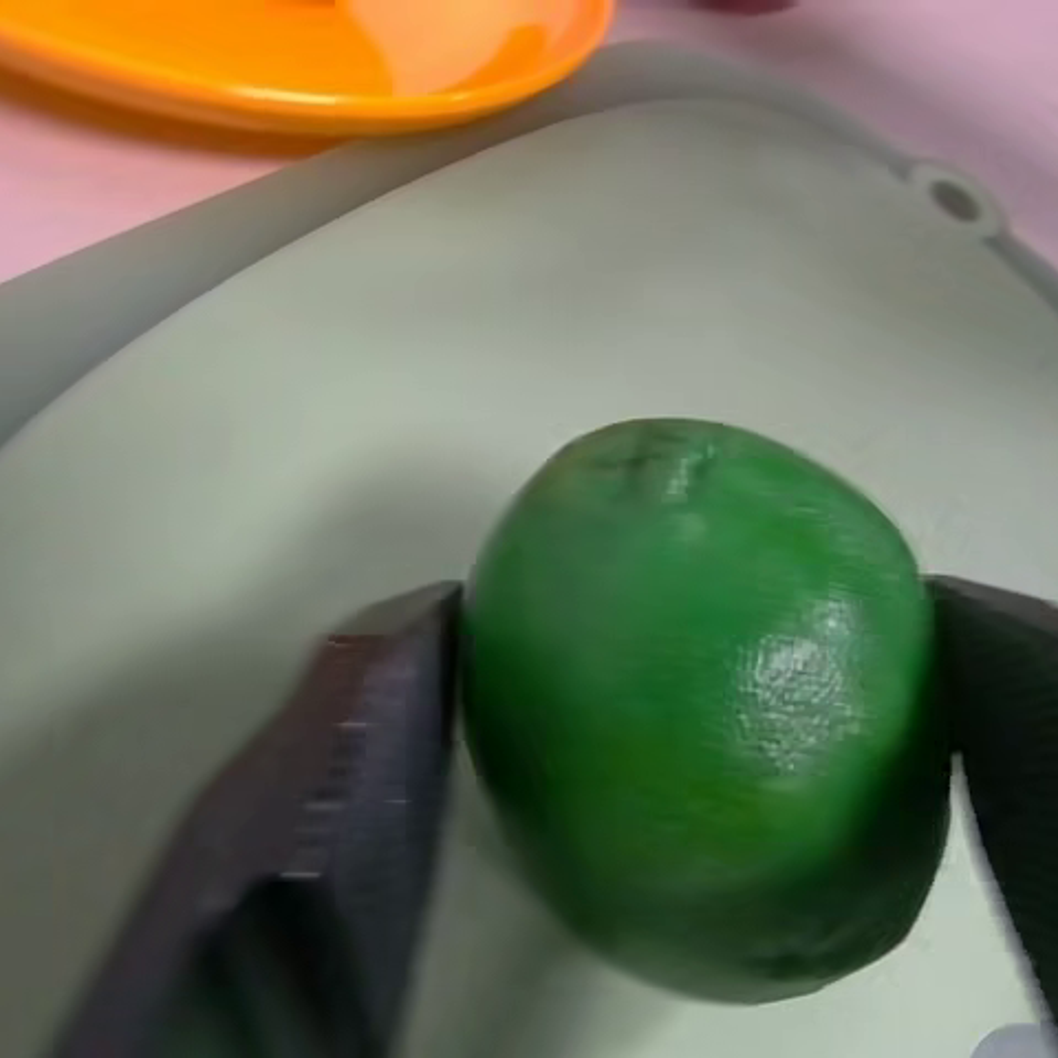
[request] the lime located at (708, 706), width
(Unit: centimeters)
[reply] Close to 5.0 cm.
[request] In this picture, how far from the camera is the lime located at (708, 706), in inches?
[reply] 3.0 in from the camera.
